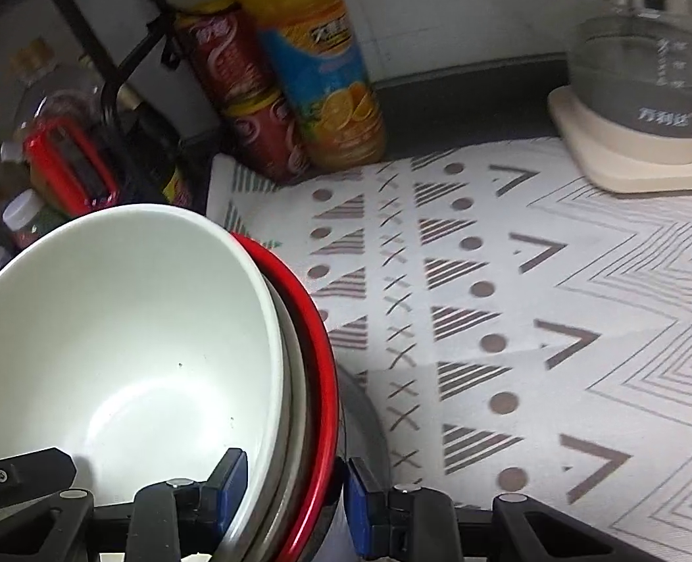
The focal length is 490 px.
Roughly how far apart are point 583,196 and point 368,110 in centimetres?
19.9

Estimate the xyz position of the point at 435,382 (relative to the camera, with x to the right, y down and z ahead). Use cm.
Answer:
(5.5, 6.1, 28.9)

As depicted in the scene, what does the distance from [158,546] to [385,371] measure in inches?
9.74

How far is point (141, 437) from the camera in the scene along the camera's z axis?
16.3 centimetres

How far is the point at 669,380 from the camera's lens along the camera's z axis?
24.4 cm

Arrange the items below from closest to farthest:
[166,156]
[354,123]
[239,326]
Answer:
1. [239,326]
2. [166,156]
3. [354,123]

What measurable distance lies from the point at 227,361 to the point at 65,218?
32.7 centimetres

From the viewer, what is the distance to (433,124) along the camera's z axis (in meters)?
0.459

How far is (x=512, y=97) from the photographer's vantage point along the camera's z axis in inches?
17.66

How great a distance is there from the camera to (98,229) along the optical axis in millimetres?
150

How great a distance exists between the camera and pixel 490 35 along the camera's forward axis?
43.9 cm

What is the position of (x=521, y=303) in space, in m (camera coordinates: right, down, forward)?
(0.117, 0.012, 0.310)

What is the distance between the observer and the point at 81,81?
30.2 cm

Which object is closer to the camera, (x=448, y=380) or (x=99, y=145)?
(x=448, y=380)

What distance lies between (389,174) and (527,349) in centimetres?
21.3

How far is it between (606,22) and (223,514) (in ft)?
1.225

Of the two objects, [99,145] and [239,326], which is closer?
[239,326]

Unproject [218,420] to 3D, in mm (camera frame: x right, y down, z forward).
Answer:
(-44, 48, 161)

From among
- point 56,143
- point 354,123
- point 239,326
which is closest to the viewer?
point 239,326

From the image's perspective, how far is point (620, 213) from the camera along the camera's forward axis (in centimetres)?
33.7

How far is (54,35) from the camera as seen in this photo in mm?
382

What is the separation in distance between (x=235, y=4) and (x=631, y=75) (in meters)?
0.320

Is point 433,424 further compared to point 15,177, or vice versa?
point 15,177
